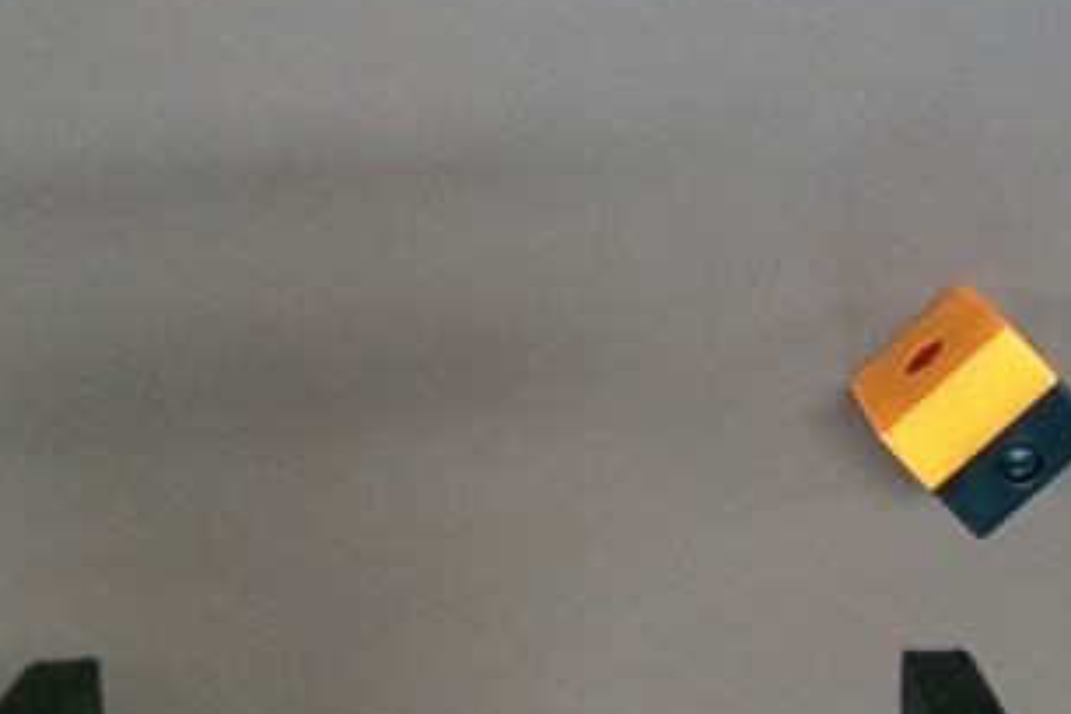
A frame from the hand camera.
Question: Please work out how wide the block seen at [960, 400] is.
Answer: approximately 9.1 centimetres

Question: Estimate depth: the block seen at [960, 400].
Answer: approximately 55.4 centimetres

